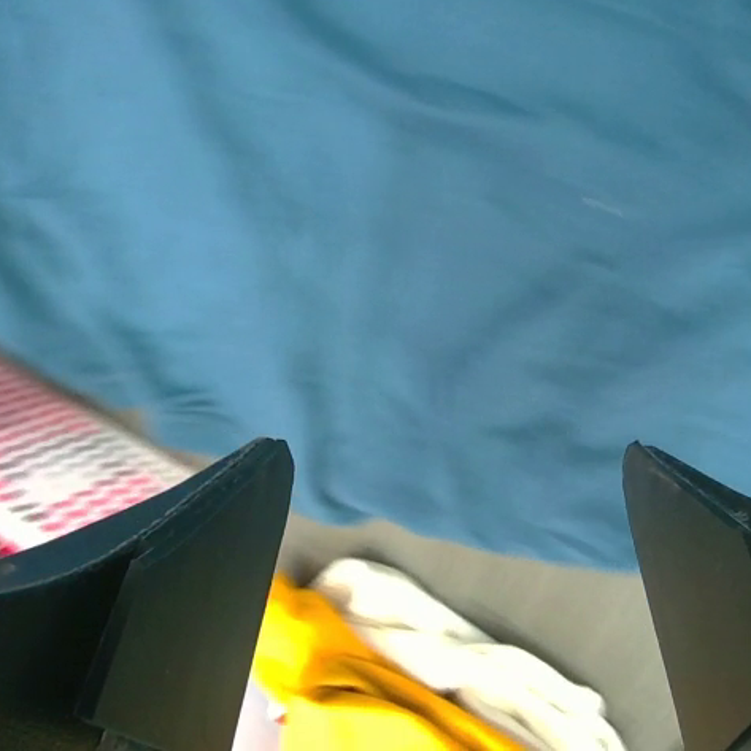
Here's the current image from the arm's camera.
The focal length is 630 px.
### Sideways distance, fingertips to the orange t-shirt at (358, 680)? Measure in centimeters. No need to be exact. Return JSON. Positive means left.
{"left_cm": 6}

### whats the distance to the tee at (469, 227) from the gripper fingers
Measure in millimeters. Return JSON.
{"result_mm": 120}

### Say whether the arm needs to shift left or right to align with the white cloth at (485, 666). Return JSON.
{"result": "right"}

